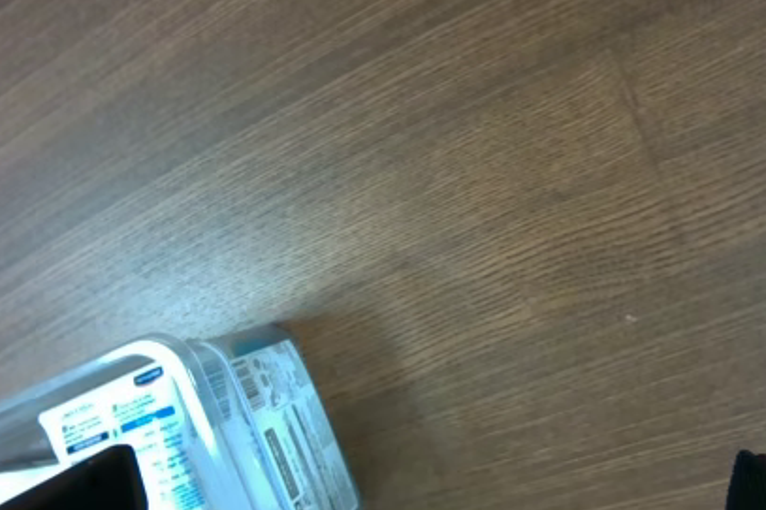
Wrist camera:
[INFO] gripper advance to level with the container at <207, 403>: 11.8 centimeters
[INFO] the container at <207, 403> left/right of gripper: Left
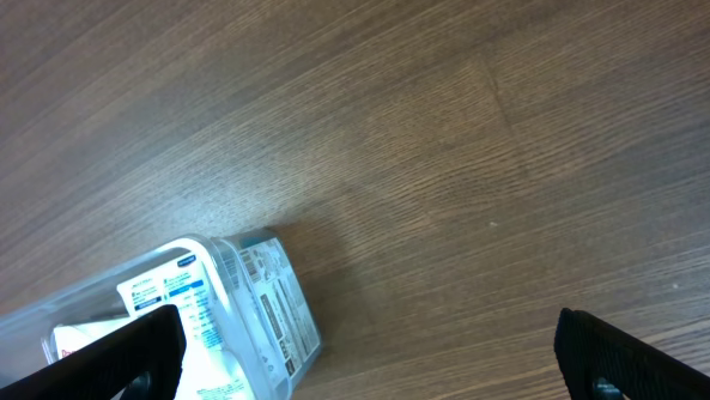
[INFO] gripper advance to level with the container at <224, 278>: 11.8 centimeters
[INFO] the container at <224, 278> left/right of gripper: Left
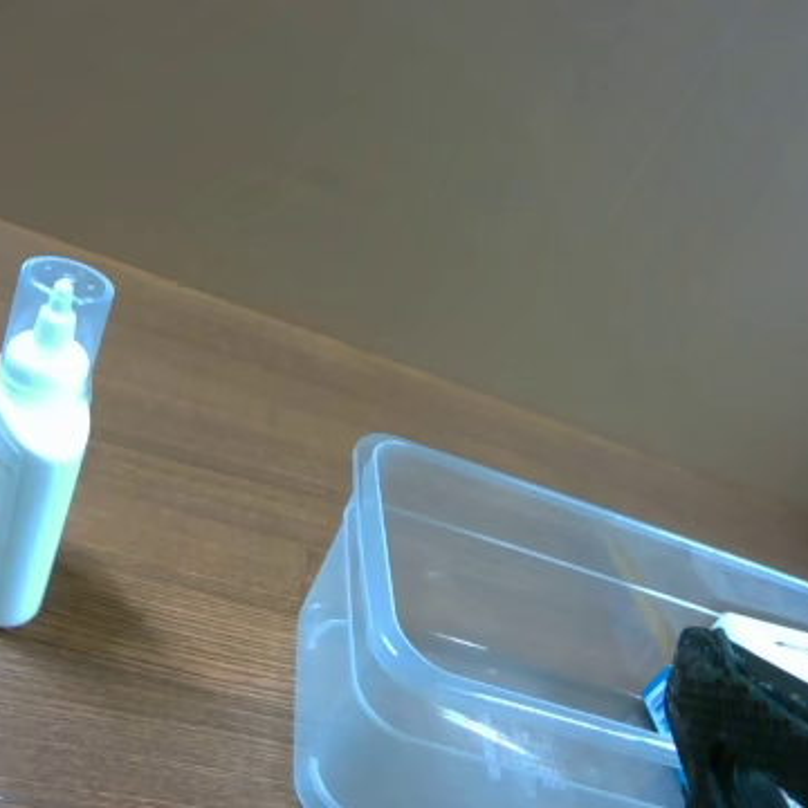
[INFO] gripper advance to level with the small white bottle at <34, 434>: 13.6 centimeters
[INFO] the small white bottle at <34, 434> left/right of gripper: Left
